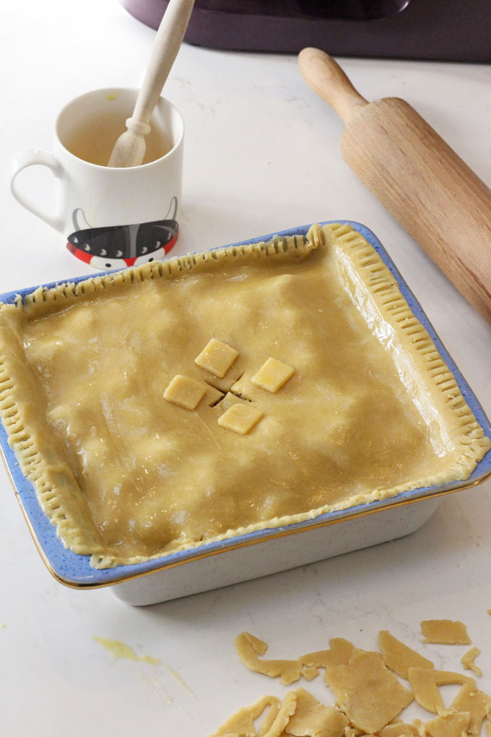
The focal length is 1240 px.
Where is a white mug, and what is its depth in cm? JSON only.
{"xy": [107, 191], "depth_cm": 76.0}
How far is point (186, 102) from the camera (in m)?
0.951
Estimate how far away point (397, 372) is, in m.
0.705
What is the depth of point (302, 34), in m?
0.966
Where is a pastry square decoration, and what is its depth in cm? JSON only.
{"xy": [240, 417], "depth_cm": 68.0}
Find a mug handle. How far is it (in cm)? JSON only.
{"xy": [32, 161], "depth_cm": 76.3}
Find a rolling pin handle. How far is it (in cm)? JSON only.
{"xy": [331, 82], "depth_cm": 91.4}
